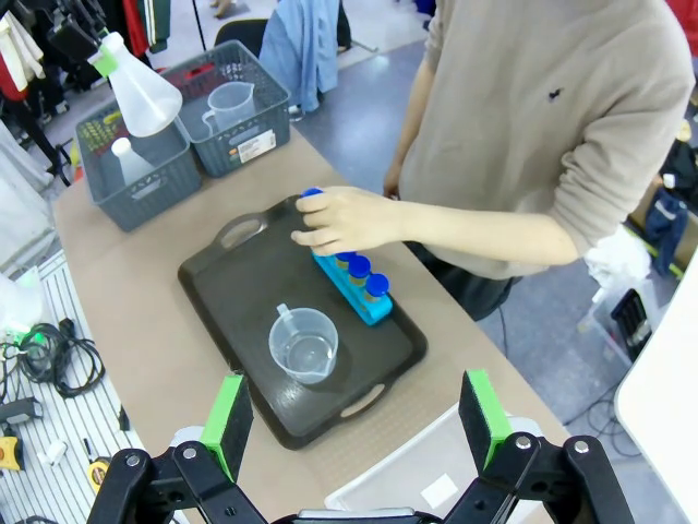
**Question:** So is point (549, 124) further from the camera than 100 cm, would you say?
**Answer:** no

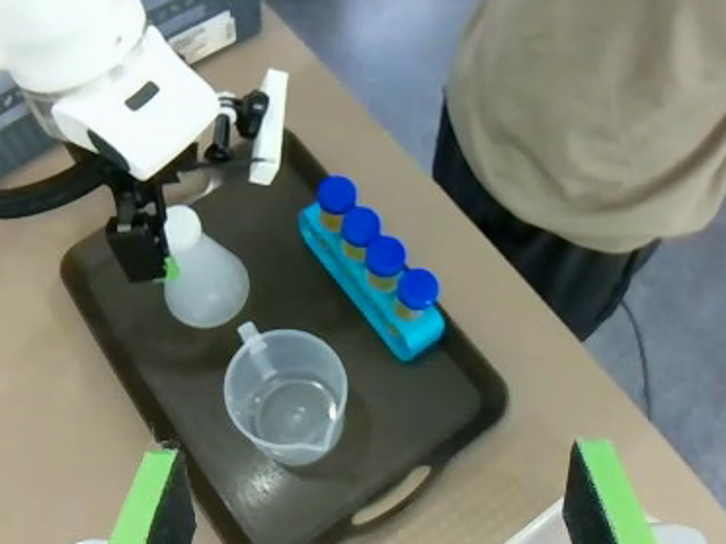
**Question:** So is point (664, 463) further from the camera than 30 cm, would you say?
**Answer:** yes

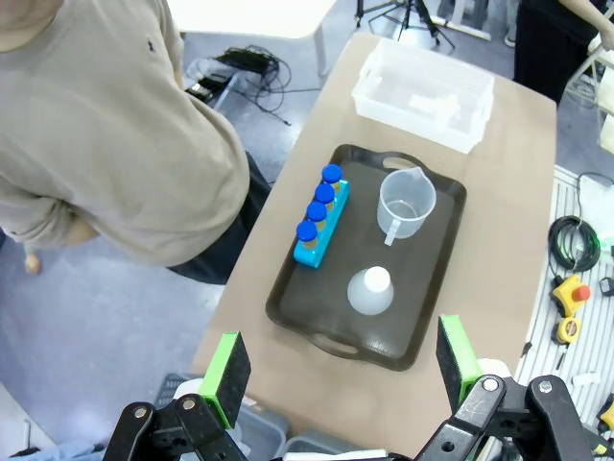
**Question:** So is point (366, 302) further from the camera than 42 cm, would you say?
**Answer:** yes

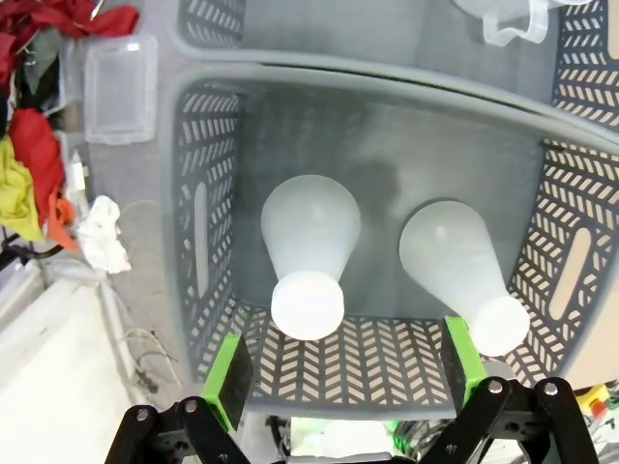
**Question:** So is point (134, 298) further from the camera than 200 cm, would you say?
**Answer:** no

